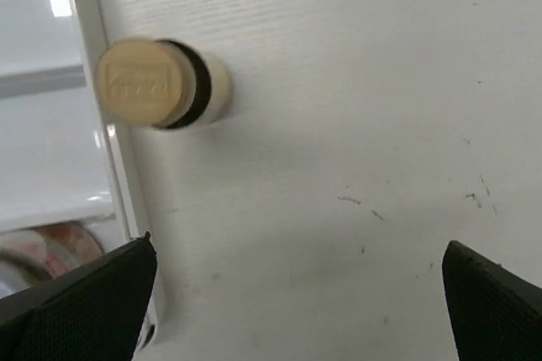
Relative to the jaws, the side-to-side position of the white tray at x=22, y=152 is 6.7 in to the left.
Looking through the camera, the white tray is about 11.2 in away.
